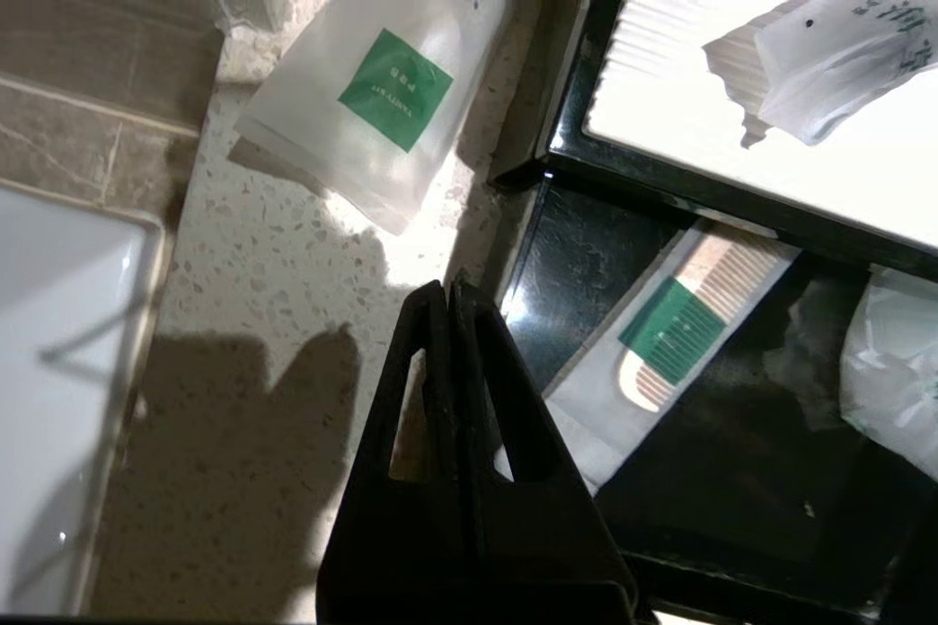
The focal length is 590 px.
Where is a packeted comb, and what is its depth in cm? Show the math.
Location: (676, 333)
Edge pixels: (662, 283), (721, 335)
Apparent size = √((721 - 662)² + (335 - 283)²) = 79 px
Physical size ≈ 2.9 cm
Depth = focal length × physical size / apparent size = 590 × 2.9 / 79 = 21.7 cm
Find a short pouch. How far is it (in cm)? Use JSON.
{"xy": [384, 109], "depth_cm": 18.6}
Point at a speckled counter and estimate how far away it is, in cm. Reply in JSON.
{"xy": [254, 268], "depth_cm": 20.9}
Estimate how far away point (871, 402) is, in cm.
19.8
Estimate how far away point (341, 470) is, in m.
0.220
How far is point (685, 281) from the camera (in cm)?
20.3
